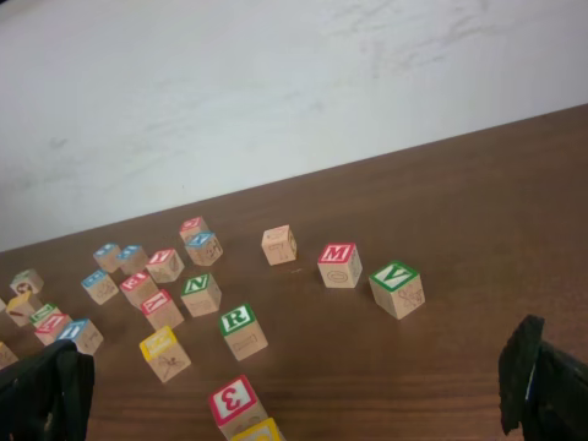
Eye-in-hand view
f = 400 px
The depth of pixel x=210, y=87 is 58.8 centimeters.
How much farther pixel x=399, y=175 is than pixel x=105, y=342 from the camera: 10.1 centimeters.
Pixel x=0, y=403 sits 6.2 centimeters from the camera.
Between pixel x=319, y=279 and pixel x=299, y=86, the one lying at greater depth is pixel x=299, y=86.
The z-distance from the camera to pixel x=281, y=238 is 43.6 centimeters.
